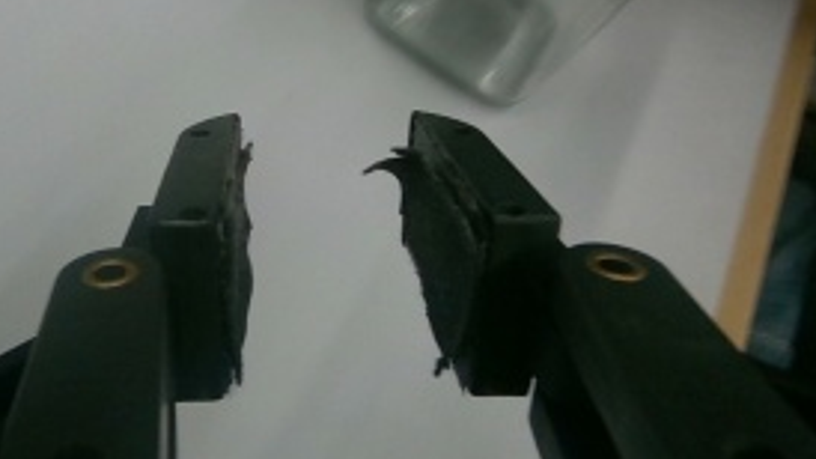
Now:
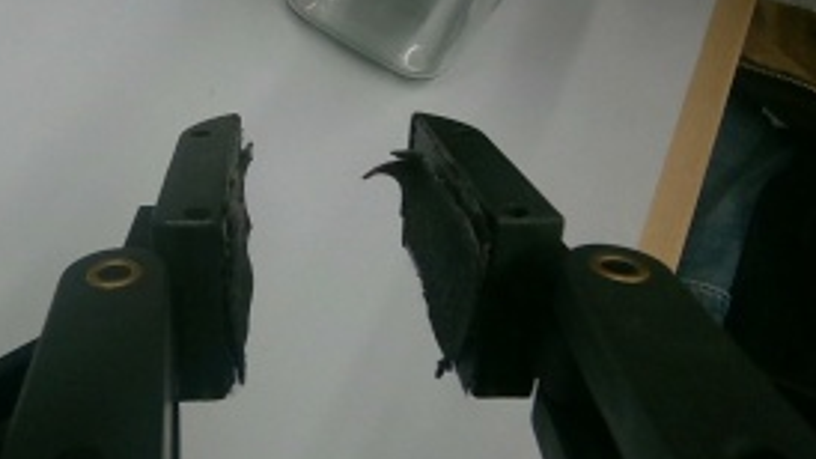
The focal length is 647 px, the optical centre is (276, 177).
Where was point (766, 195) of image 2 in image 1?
out of view
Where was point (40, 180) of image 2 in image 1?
[109, 166]
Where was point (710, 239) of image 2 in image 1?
[766, 300]
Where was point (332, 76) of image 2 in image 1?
[410, 91]
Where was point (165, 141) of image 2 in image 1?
hidden
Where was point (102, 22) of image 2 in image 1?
[180, 13]
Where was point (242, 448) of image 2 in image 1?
out of view
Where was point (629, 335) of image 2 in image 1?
on the gripper
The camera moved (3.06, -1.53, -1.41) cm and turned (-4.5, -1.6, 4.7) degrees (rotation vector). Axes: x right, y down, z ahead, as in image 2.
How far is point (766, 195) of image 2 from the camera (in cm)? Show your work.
Same point in image 1: out of view, so can't triangulate
Depth by eye: about 31.9 cm
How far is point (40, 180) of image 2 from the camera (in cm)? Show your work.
Same point in image 1: (109, 166)
Lens distortion: small
Corrected for the turn = (109, 166) rotated by (4.5, 1.6, -4.7) degrees = (125, 128)
Shift in x = 125 - 40 = 85 px
Pixels from centre = 125 - 276 = -151 px
Depth = (focal length * move right - pixels from centre * move ahead) / shift = (647 * 3.06 - (-151) * (-1.41)) / 85 = (1979.82 - 212.91) / 85 = 1766.91 / 85 = 20.8 cm
